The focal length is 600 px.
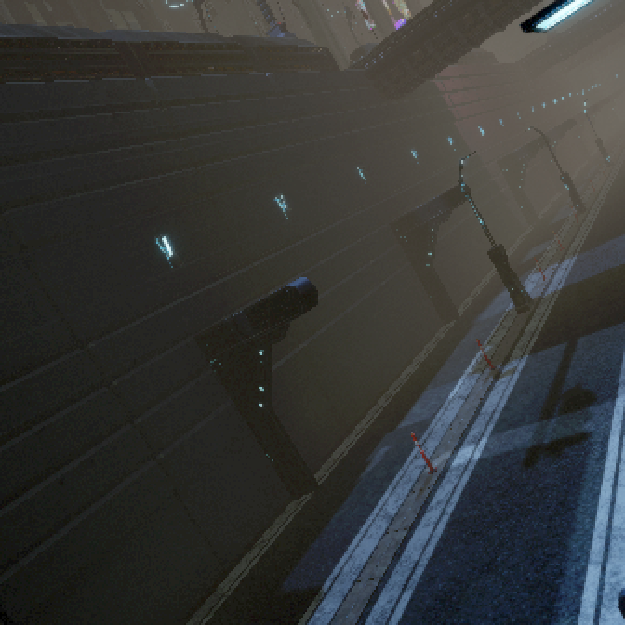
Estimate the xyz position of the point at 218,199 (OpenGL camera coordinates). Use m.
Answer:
(-2.67, 3.34, -18.10)

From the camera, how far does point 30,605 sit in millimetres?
10723

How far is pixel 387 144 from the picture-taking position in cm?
2795

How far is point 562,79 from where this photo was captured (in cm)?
7100

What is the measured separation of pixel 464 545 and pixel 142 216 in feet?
36.7

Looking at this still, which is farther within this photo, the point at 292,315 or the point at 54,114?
the point at 54,114

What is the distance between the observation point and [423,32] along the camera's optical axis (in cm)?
2613

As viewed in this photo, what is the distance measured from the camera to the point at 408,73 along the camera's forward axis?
1087 inches

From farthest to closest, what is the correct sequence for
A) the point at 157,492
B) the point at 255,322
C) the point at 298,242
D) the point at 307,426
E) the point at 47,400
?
the point at 298,242 → the point at 307,426 → the point at 255,322 → the point at 157,492 → the point at 47,400

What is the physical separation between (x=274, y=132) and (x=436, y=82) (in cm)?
1859

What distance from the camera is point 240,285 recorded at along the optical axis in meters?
17.1

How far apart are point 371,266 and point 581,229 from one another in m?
12.8

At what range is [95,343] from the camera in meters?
13.4

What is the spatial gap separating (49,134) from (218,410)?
7.49 m

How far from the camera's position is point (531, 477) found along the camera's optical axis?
10.1 meters

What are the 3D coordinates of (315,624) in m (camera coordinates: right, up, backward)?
(0.10, -5.09, -9.77)

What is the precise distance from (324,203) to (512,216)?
800 inches

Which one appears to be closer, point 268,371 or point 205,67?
point 268,371

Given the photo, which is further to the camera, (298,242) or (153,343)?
(298,242)

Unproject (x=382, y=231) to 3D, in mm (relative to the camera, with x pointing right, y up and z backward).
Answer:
(2959, 3314, -24109)

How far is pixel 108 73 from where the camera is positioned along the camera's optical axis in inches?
681

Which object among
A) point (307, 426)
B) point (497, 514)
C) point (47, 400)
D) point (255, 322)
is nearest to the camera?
point (497, 514)

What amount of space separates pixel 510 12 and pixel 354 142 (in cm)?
883
